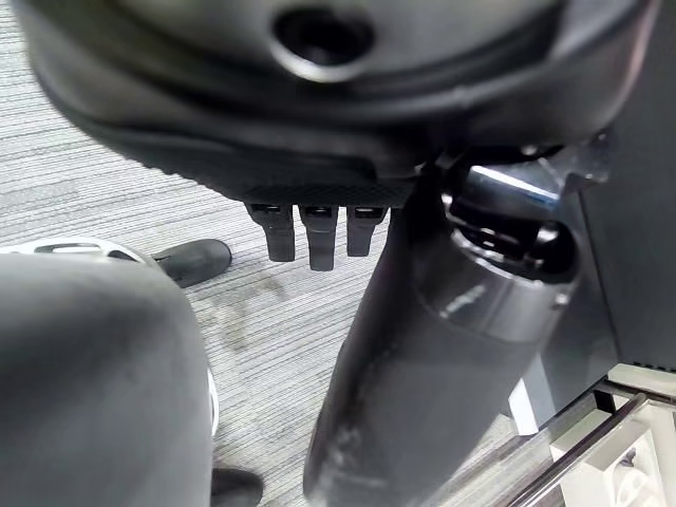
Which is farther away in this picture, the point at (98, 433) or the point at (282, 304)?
The point at (282, 304)
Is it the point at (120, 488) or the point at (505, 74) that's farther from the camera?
The point at (120, 488)
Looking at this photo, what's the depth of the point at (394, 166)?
2.7 in
